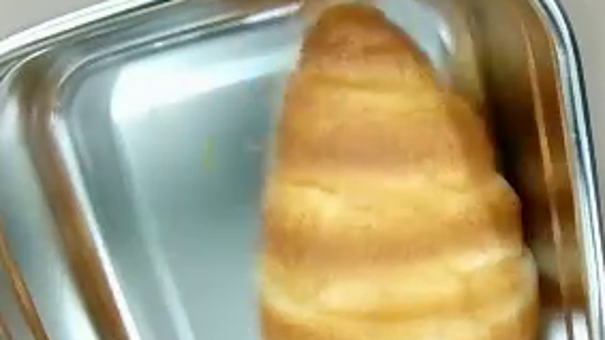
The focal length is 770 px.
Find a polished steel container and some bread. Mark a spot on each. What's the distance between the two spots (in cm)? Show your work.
Polished steel container: pixel (1, 249), depth ≈ 15.0 cm
Bread: pixel (396, 313), depth ≈ 16.4 cm
Gap across the image ≈ 8.5 cm
Depth gap = 16.4 - 15.0 = 1.4 cm
Total distance = sqrt(gap across the image^2 + depth gap^2) = sqrt(8.5^2 + 1.4^2) = 8.6 cm
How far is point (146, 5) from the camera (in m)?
0.128
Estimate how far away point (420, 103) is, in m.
0.161
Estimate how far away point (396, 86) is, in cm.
16.0
